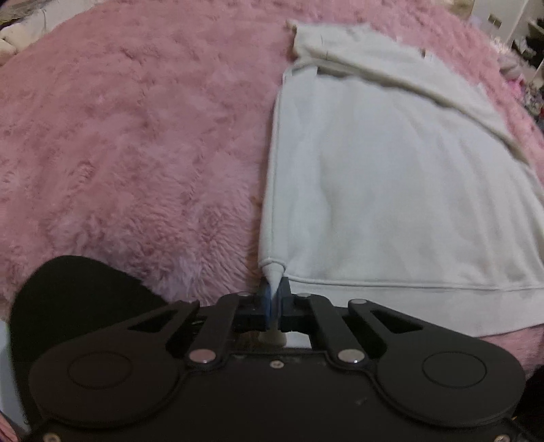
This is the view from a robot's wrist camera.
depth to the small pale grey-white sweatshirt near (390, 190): 206 mm
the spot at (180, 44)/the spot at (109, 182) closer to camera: The spot at (109, 182)
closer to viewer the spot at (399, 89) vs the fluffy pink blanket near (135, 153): The fluffy pink blanket near (135, 153)
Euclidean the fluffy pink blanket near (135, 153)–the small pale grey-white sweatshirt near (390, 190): 230 mm
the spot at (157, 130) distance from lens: 208 mm
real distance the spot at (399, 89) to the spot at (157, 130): 316 mm
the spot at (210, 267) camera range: 164 mm
